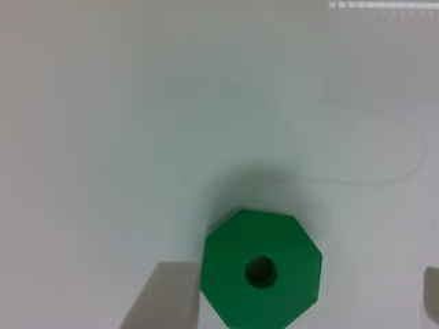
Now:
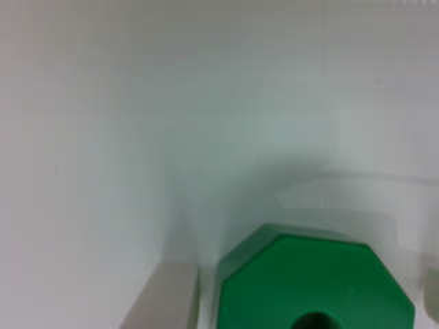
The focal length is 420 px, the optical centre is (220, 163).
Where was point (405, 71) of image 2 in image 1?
[328, 108]
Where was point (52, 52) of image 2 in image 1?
[102, 95]
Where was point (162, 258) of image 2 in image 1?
[170, 227]
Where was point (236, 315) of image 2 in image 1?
[213, 256]
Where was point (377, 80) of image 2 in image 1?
[310, 114]
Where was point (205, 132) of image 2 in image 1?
[198, 146]
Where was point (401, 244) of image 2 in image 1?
[324, 220]
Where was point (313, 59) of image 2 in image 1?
[269, 100]
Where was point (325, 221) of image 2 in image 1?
[275, 204]
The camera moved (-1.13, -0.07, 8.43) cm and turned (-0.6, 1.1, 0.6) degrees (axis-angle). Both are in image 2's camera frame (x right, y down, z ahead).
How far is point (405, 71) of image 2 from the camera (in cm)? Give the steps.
Match in image 1: (328, 108)
Lens distortion: small
With the camera's turn undone = (328, 108) rotated by (0.6, -1.1, -0.6) degrees = (319, 103)
Parallax in x = 319 - 405 = -86 px
Pixels from centre = 319 - 220 = 99 px
Depth = (focal length * move right - pixels from centre * move ahead) / parallax = (420 * (-1.13) - 99 * 8.43) / (-86) = (-474.6 - 834.57) / (-86) = -1309.17 / (-86) = 15.2 cm
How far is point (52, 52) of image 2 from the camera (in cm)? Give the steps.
Match in image 1: (102, 95)
Lens distortion: small
With the camera's turn undone = (102, 95) rotated by (0.6, -1.1, -0.6) degrees = (92, 91)
Parallax in x = 92 - 52 = 40 px
Pixels from centre = 92 - 220 = -128 px
Depth = (focal length * move right - pixels from centre * move ahead) / parallax = (420 * (-1.13) - (-128) * 8.43) / 40 = (-474.6 - (-1079.04)) / 40 = 604.44 / 40 = 15.1 cm
